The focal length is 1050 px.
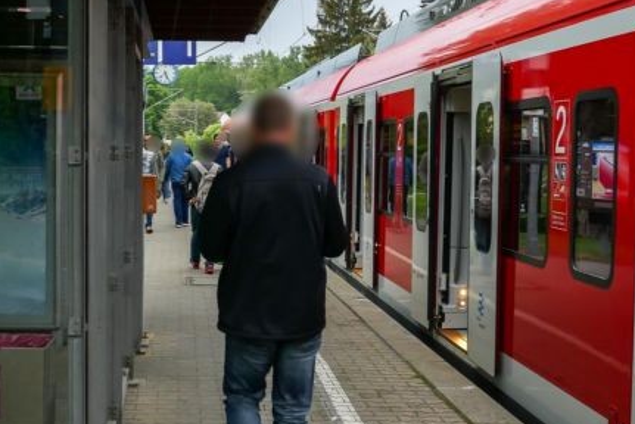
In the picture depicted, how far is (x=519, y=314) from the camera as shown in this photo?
687cm

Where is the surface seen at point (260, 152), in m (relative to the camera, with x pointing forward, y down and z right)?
(4.60, -0.26, -0.25)

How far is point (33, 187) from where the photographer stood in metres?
6.86

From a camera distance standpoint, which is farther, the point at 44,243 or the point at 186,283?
the point at 186,283

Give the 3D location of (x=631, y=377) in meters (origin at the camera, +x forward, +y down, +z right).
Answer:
(5.08, 0.77, 1.46)

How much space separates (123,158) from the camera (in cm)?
644

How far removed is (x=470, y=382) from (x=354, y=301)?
4.24m

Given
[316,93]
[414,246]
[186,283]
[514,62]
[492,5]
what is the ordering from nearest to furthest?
1. [514,62]
2. [492,5]
3. [414,246]
4. [186,283]
5. [316,93]

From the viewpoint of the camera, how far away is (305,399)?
452cm

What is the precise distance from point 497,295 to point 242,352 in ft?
10.2

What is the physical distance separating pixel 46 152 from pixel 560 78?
9.66 feet

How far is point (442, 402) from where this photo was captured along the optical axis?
7267mm

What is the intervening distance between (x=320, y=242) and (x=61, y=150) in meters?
1.27

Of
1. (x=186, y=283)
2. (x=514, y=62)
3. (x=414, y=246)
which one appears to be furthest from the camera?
(x=186, y=283)

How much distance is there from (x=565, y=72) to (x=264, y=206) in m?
2.41

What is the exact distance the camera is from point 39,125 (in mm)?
6647

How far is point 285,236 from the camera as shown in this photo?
4.43 m

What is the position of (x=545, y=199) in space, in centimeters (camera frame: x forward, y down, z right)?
(638, -8, 135)

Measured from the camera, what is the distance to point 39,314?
703 cm

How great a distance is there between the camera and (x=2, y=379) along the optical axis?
4820mm

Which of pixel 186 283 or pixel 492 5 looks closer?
pixel 492 5

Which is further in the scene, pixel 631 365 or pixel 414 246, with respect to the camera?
pixel 414 246

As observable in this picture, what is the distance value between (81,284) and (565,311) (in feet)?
9.22
